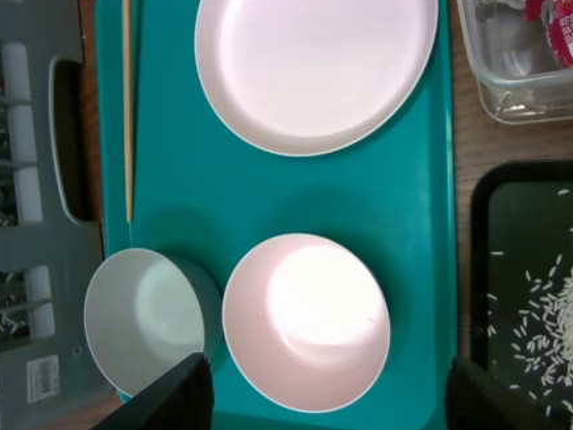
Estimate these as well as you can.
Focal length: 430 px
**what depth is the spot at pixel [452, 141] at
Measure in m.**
0.274 meters

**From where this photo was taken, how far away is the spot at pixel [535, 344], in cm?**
26.2 centimeters

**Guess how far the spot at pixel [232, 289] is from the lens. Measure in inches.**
12.3 inches

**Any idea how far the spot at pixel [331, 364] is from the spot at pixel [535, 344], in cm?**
14.0 centimeters

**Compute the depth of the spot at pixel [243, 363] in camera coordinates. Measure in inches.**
12.1 inches

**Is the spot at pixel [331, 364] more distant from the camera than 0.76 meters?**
no

